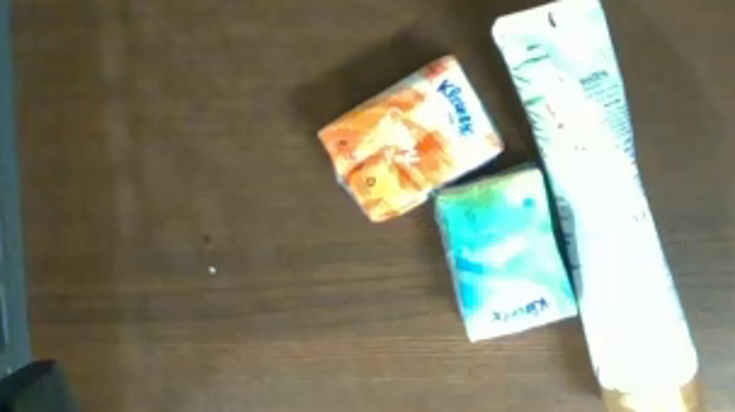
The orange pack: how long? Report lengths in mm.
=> 76
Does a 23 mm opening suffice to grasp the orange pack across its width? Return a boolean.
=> False
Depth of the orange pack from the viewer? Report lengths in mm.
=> 373
